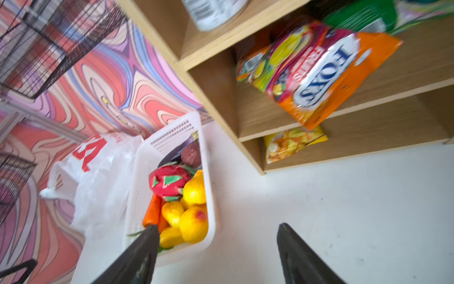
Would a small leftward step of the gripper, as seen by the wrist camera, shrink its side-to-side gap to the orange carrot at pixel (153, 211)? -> yes
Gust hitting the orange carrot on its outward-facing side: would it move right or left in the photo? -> right
